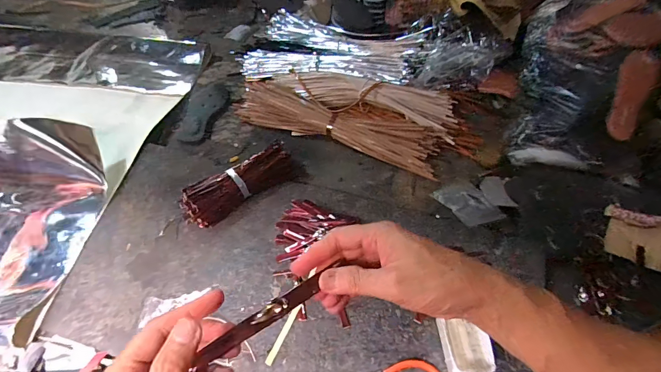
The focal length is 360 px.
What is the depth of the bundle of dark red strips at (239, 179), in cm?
78.9
